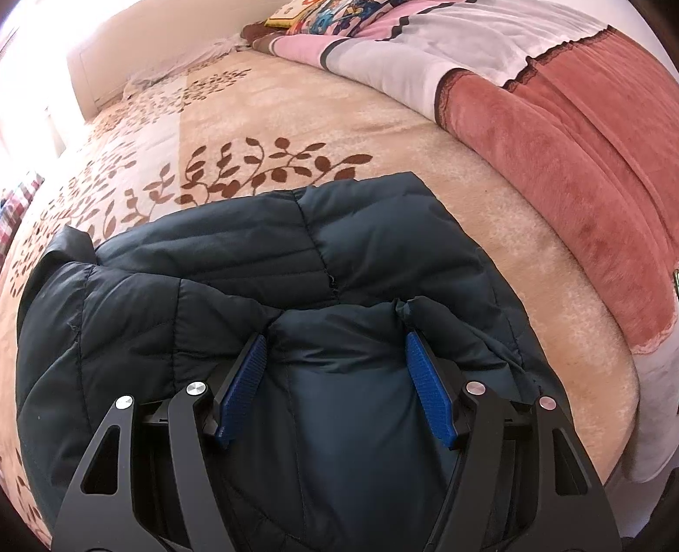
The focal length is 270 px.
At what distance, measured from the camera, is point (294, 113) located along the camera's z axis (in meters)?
0.340

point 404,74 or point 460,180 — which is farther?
point 404,74

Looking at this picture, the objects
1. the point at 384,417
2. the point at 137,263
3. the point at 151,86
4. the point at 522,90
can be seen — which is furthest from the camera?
the point at 151,86

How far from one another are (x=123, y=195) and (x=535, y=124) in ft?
1.710

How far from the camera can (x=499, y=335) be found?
0.377ft

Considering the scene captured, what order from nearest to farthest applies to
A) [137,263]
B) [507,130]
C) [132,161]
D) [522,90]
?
[137,263] < [507,130] < [522,90] < [132,161]

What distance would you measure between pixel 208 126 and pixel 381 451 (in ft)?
1.534

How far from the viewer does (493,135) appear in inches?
8.79

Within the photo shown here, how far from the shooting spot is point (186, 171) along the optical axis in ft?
0.912

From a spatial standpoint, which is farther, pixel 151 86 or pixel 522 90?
pixel 151 86

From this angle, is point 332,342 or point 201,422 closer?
point 201,422

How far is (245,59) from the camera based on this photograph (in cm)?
69.6

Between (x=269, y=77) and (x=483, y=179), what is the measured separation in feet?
1.748

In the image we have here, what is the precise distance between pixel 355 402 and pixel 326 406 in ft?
0.043

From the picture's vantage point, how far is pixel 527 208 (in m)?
0.223

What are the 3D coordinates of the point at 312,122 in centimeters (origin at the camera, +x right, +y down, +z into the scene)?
(-3.7, -20.9, 32.0)

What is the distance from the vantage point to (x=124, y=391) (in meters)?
0.088

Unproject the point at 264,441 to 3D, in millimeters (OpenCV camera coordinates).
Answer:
(-33, 73, 99)

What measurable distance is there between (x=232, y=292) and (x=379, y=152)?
0.225 metres

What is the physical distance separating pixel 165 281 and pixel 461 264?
0.155m

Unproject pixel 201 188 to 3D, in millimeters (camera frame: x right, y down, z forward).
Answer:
(-152, -96, 255)

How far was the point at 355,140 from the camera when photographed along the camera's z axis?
28.7cm

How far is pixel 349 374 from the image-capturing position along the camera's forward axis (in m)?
0.116
